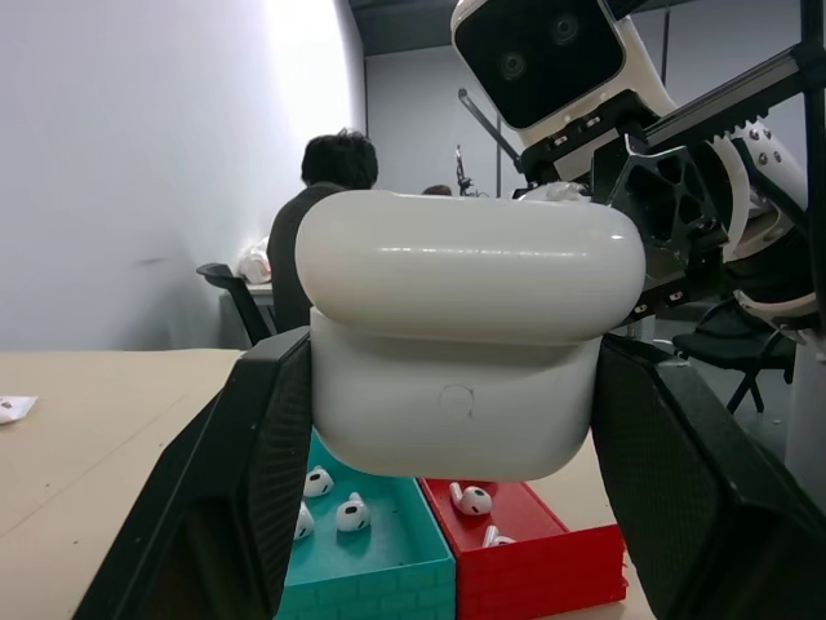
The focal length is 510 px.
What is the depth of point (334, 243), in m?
0.076
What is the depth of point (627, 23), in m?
0.144
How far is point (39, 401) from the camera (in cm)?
49.2
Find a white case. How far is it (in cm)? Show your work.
Location: (452, 342)
Opposite edges: (310, 329), (599, 345)
Size in pixels = sqrt((599 - 310)^2 + (345 - 329)^2) = 289 px
True size: about 5.0 cm
Distance = focal length * true size / size in pixels = 510 * 5.0 / 289 = 8.8 cm
